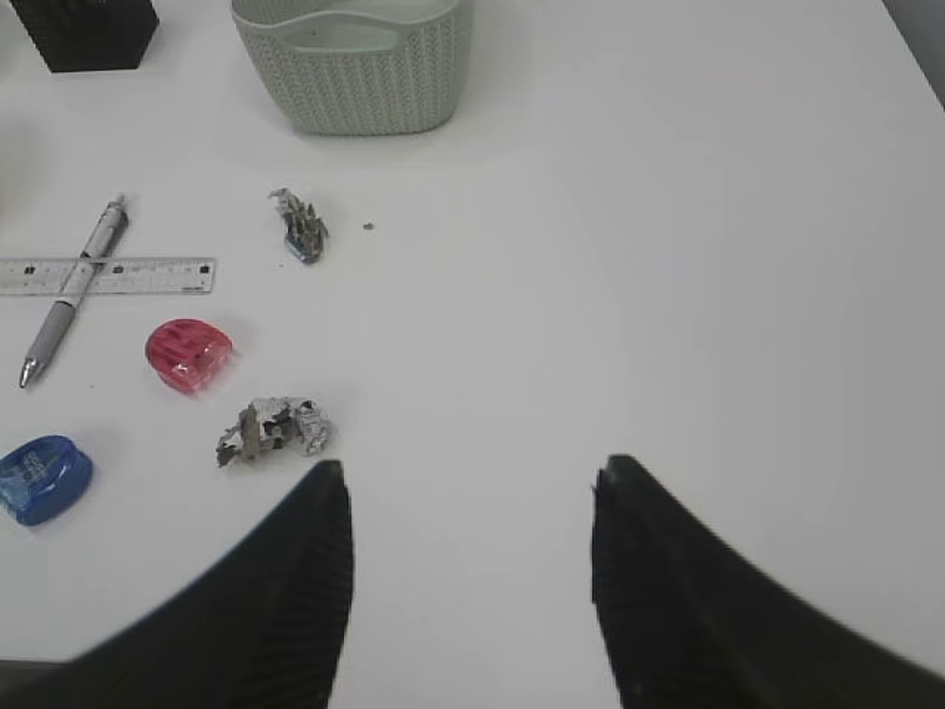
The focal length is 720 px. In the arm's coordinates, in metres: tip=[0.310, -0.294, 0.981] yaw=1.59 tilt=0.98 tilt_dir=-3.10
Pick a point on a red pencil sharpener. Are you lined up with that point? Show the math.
Red pencil sharpener: pixel (185, 350)
Going straight down, the gripper lands at: (481, 660)
Offset right in the image ≈ -0.158 m
Offset up in the image ≈ 0.158 m
Image right, in the arm's axes = (cos(yaw), sin(yaw)) = (cos(1.59), sin(1.59)) = (-0.019, 1.000)
Image up, in the arm's axes = (-sin(yaw), cos(yaw)) = (-1.000, -0.019)
Move = offset right × image right + offset up × image up = -0.158 × (-0.019, 1.000) + 0.158 × (-1.000, -0.019) = (-0.155, -0.161) m
New position = tip + move = (0.310, -0.294) + (-0.155, -0.161) = (0.155, -0.455) m
Length of the move = √((-0.155)² + (-0.161)²) = 0.223 m
Lined up (within 0.02 m)? 0.223 ≥ 0.02, so no
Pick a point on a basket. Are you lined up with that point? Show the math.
Basket: pixel (349, 67)
Going straight down, the gripper lands at: (481, 660)
Offset right in the image ≈ -0.075 m
Offset up in the image ≈ 0.337 m
Image right, in the arm's axes = (cos(yaw), sin(yaw)) = (cos(1.59), sin(1.59)) = (-0.019, 1.000)
Image up, in the arm's axes = (-sin(yaw), cos(yaw)) = (-1.000, -0.019)
Move = offset right × image right + offset up × image up = -0.075 × (-0.019, 1.000) + 0.337 × (-1.000, -0.019) = (-0.336, -0.081) m
New position = tip + move = (0.310, -0.294) + (-0.336, -0.081) = (-0.026, -0.375) m
Length of the move = √((-0.336)² + (-0.081)²) = 0.346 m
Lined up (within 0.02 m)? 0.346 ≥ 0.02, so no
